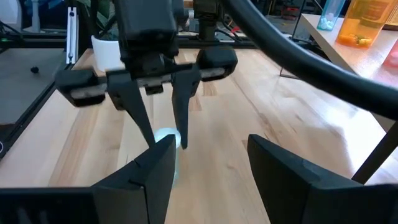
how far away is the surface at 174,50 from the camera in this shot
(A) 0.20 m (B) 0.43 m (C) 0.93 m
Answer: (A) 0.20 m
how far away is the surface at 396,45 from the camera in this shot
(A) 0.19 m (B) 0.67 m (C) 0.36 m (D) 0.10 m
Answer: (A) 0.19 m
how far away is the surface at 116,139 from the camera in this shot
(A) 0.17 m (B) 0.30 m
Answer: (B) 0.30 m
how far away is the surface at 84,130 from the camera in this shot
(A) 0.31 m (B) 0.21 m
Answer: (A) 0.31 m
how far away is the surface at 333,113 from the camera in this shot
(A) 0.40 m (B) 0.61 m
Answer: (A) 0.40 m
